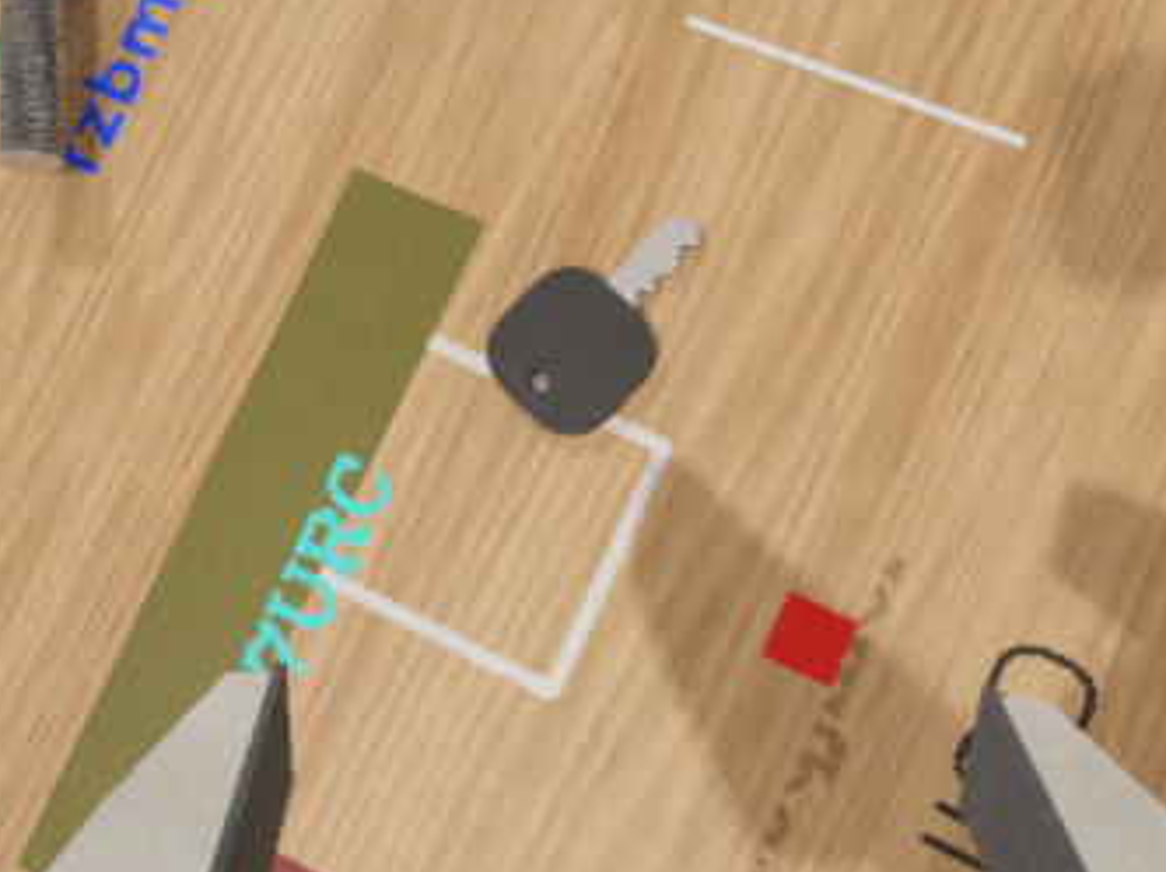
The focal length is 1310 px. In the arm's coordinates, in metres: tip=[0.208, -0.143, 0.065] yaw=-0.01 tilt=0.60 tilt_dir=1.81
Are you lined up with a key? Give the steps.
Key: at (586, 334)
Going straight down, the gripper lands at: (685, 668)
Offset right in the picture ≈ -0.018 m
Offset up in the picture ≈ 0.057 m
Picture right, in the arm's axes = (cos(yaw), sin(yaw)) = (cos(-0.01), sin(-0.01)) = (1.000, -0.010)
Picture up, in the arm's axes = (-sin(yaw), cos(yaw)) = (0.010, 1.000)
Move = offset right × picture right + offset up × picture up = -0.018 × (1.000, -0.010) + 0.057 × (0.010, 1.000) = (-0.017, 0.057) m
Goal = tip + move = (0.208, -0.143) + (-0.017, 0.057) = (0.191, -0.086) m
Length of the move = √((-0.017)² + 0.057²) = 0.059 m
Lined up (within 0.02 m)? 0.059 ≥ 0.02, so no
